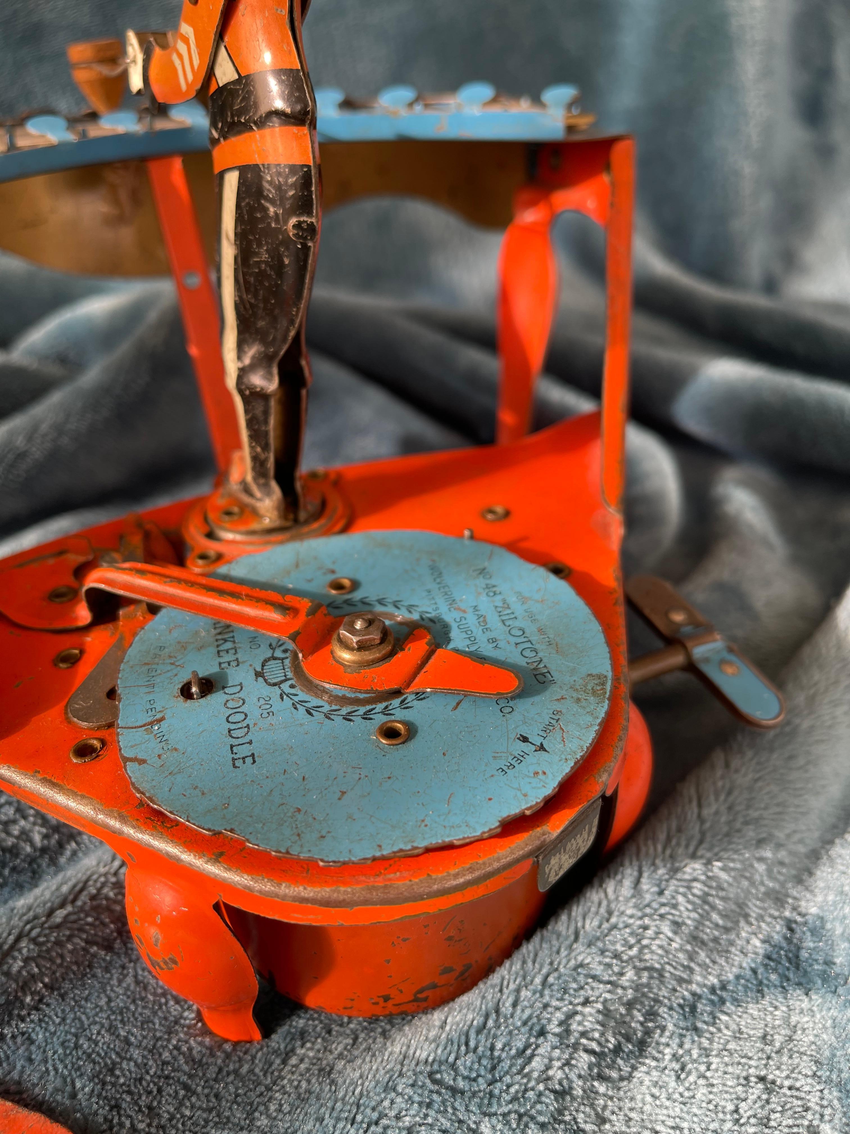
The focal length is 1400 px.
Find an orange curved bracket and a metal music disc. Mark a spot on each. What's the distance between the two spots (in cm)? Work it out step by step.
Orange curved bracket: pixel (306, 630), depth ≈ 27.5 cm
Metal music disc: pixel (332, 745), depth ≈ 26.1 cm
Gap in the image plane ≈ 2.2 cm
Depth gap = 27.5 − 26.1 = 1.4 cm
Straight-line distance = √(gap in the image plane² + depth gap²) = √(2.2² + 1.4²) = 2.6 cm
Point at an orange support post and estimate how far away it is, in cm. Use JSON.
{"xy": [537, 285], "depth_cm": 38.8}
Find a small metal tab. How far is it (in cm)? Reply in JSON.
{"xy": [700, 654], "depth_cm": 33.7}
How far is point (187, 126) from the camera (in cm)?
33.7
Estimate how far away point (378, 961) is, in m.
0.276
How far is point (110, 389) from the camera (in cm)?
47.7
